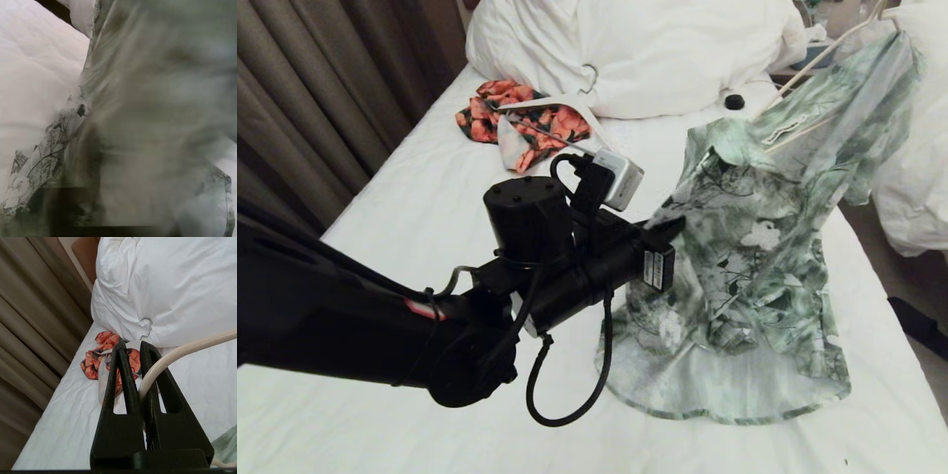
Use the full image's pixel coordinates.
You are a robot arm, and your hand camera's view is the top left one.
Distance from camera to the surface at 4,55: does it exceed 1200 millimeters?
(1) Yes (2) No
(2) No

how far apart the surface at 32,70 and the surface at 28,129
(1) 79 millimeters (2) 36 millimeters (3) 17 millimeters (4) 171 millimeters
(4) 171 millimeters

Roughly how much farther back than the surface at 28,129 is the surface at 53,67?
(1) 256 millimeters (2) 140 millimeters
(2) 140 millimeters

How far does the surface at 36,47 lie from the point of view of this shot?
(1) 552 millimeters (2) 1194 millimeters (3) 2581 millimeters
(1) 552 millimeters

Range to the surface at 10,154?
(1) 689 millimeters (2) 338 millimeters (3) 166 millimeters (4) 1403 millimeters
(2) 338 millimeters

Is the surface at 35,76 in excess of 1100 millimeters from the lens?
(1) No (2) Yes
(1) No

Guess how far the surface at 32,70 is from the lens.
(1) 974 millimeters (2) 1932 millimeters (3) 3832 millimeters (4) 491 millimeters
(4) 491 millimeters

